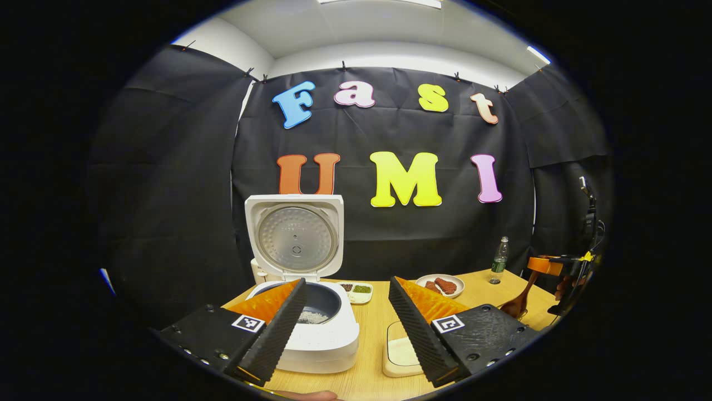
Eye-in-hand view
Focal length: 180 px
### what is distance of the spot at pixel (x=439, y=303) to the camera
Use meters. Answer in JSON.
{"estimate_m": 0.090}

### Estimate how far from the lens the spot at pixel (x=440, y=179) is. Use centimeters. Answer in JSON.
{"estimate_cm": 76.4}

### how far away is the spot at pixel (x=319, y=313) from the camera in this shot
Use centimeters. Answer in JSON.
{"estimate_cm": 40.0}

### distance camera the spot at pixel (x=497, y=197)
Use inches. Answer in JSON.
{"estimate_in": 26.8}

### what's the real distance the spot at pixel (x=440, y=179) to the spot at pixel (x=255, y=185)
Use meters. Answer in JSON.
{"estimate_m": 0.907}

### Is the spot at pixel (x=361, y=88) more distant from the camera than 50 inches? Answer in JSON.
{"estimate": false}

